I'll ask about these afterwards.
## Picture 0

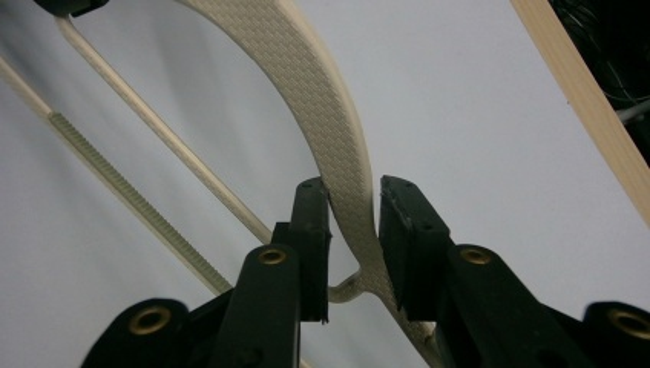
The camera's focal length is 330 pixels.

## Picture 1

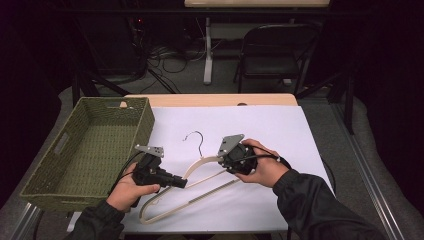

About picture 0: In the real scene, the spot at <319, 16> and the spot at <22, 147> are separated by 23.6 centimetres, point to point.
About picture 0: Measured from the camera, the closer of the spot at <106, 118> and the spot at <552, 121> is the spot at <106, 118>.
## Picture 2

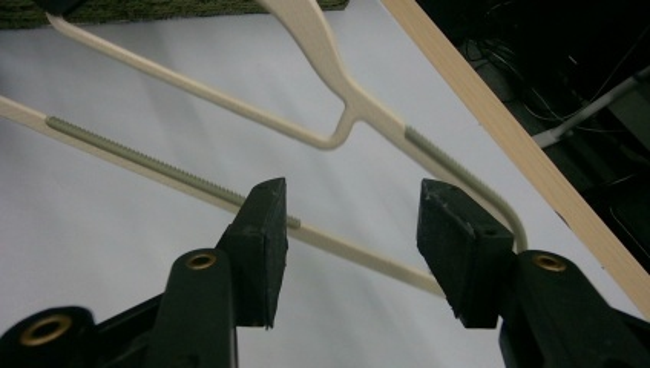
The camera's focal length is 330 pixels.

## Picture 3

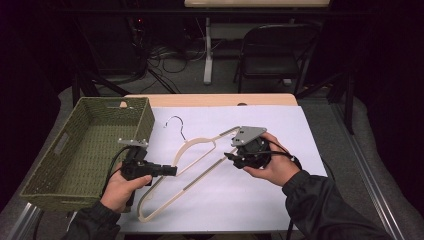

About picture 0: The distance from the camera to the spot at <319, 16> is 29.0 centimetres.
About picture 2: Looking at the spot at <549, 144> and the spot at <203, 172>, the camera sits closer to the spot at <203, 172>.
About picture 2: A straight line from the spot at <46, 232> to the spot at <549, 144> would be 170.3 centimetres long.
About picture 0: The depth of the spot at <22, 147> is 19.8 centimetres.
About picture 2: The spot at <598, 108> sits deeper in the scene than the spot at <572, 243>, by 92.8 centimetres.
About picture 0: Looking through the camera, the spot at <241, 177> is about 22.8 centimetres away.
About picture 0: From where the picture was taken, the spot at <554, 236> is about 28.4 centimetres away.
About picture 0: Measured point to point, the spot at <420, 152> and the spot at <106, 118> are 23.0 centimetres apart.
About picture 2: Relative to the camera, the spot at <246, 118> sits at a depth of 29.6 centimetres.
